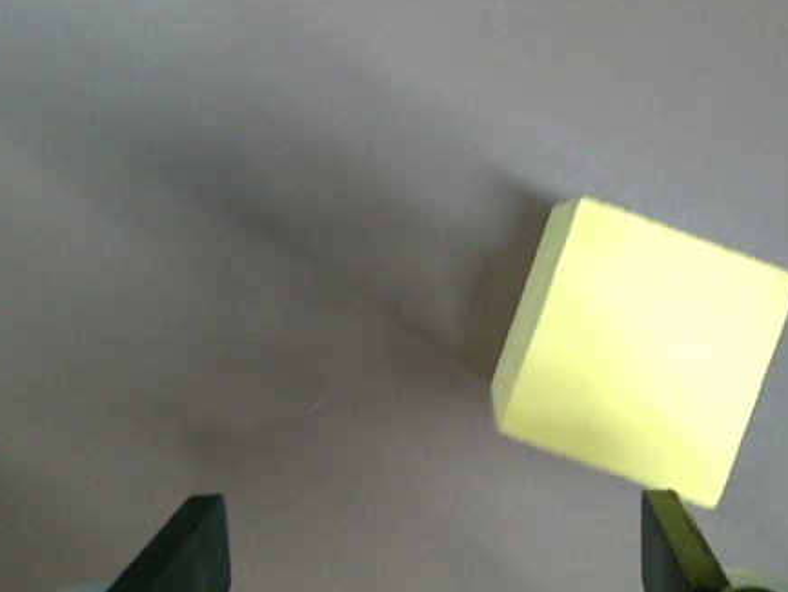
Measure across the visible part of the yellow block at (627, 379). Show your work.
Physical size ~ 6.2 cm
Endpoints: (596, 466), (680, 232)
Size in pixels = sqrt((680 - 596)**2 + (466 - 232)**2) = 249 px
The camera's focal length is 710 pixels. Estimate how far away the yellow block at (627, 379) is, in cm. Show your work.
Depth = focal length * physical size / size in pixels = 710 * 6.2 / 249 = 17.7 cm
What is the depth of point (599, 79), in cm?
23.2
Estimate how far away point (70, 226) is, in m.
0.227
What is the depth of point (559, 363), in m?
0.175
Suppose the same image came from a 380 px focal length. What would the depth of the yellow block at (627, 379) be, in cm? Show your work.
Depth = focal length * physical size / size in pixels = 380 * 6.2 / 249 = 9.5 cm
